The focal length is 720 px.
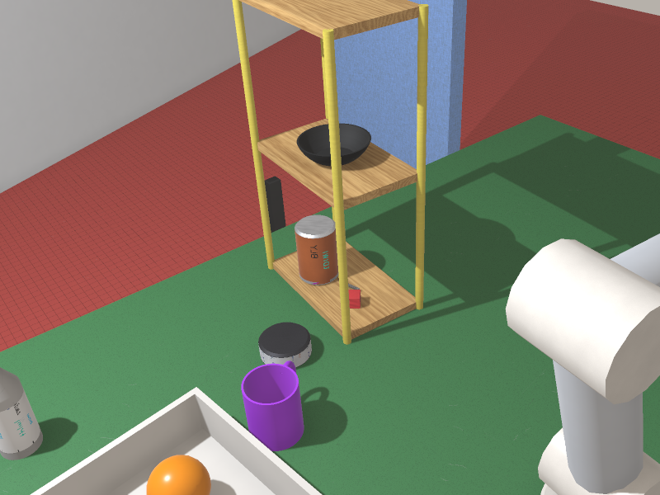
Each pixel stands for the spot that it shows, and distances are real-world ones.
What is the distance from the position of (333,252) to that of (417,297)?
168mm

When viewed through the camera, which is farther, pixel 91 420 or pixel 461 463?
pixel 91 420

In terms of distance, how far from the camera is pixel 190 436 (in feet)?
3.415

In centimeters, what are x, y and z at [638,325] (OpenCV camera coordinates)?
(24.3, 6.2, 56.6)

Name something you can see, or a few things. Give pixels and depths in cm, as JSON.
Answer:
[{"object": "can", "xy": [317, 249], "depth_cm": 125.6}, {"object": "bowl", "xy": [321, 143], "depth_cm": 118.7}, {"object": "mug", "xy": [277, 417], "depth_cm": 97.8}, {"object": "block", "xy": [355, 299], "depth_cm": 123.2}]

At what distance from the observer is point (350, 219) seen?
1.510m

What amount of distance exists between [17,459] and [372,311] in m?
0.594

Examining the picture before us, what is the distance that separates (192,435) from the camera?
104.4 cm

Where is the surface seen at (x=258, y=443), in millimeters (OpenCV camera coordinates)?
(-93, 255, 933)

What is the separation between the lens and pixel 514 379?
3.614ft

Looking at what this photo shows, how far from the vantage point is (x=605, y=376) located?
57.8 cm

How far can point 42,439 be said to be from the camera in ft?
3.471

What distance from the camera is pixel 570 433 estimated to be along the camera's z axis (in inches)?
28.97

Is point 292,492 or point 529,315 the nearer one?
point 529,315

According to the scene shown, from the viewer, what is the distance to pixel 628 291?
588 millimetres

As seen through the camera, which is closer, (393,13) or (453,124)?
(393,13)

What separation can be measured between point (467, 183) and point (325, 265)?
488 mm

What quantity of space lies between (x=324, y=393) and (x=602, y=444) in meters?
0.481
